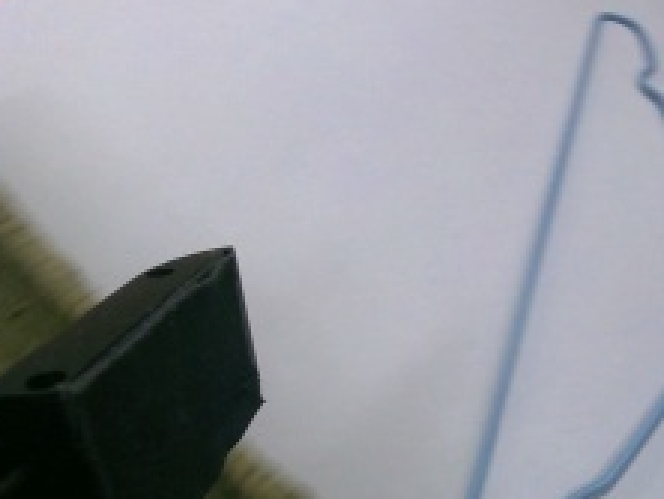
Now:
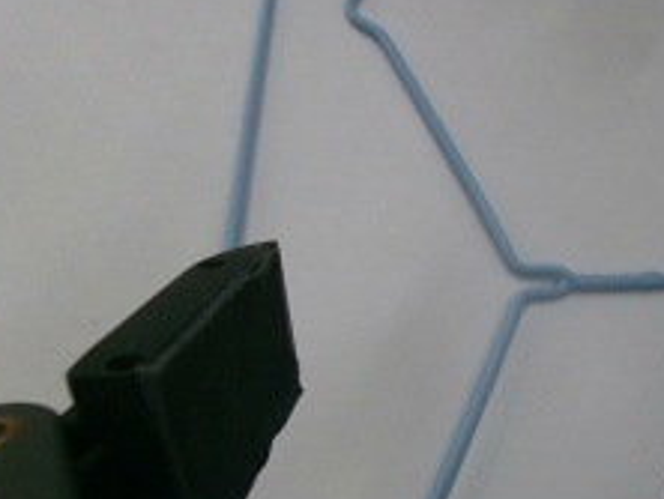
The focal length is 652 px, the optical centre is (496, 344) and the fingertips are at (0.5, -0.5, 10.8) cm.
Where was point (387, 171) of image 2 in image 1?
[656, 192]
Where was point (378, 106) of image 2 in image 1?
[654, 148]
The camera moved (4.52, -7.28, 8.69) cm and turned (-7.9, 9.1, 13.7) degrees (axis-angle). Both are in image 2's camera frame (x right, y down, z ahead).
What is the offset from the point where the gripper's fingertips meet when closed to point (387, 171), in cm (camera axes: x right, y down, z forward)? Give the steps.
Match in image 1: (656, 192)
Lens distortion: small
With the camera's turn undone = (656, 192) rotated by (7.9, -9.1, -13.7) degrees = (503, 76)
Disparity in x = 503 - 387 = 116 px
Pixels from centre = 503 - 496 = 7 px
Depth = (focal length * move right - pixels from centre * move ahead) / disparity = (652 * 4.52 - 7 * 8.69) / 116 = (2947.04 - 60.83) / 116 = 2886.21 / 116 = 24.9 cm
Right of the camera = (x - centre x) * depth / focal length = (387 - 496) * 24.9 / 652 = -4.2 cm
Down from the camera = (y - centre y) * depth / focal length = (171 - 344) * 24.9 / 652 = -6.6 cm
Offset = (right, down, depth) - fingertips = (-4.2, -6.6, 24.9) - (0.5, -0.5, 10.8) = (-4.7, -6.1, 14.1) cm
Between the fingers? no
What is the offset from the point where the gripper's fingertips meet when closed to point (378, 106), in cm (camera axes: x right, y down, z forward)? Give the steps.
Match in image 1: (654, 148)
Lens distortion: small
With the camera's turn undone = (654, 148) rotated by (7.9, -9.1, -13.7) degrees = (491, 30)
Disparity in x = 491 - 378 = 113 px
Pixels from centre = 491 - 496 = -5 px
Depth = (focal length * move right - pixels from centre * move ahead) / disparity = (652 * 4.52 - (-5) * 8.69) / 113 = (2947.04 - (-43.45)) / 113 = 2990.49 / 113 = 26.5 cm
Right of the camera = (x - centre x) * depth / focal length = (378 - 496) * 26.5 / 652 = -4.8 cm
Down from the camera = (y - centre y) * depth / focal length = (106 - 344) * 26.5 / 652 = -9.7 cm
Offset = (right, down, depth) - fingertips = (-4.8, -9.7, 26.5) - (0.5, -0.5, 10.8) = (-5.3, -9.2, 15.7) cm
Between the fingers? no
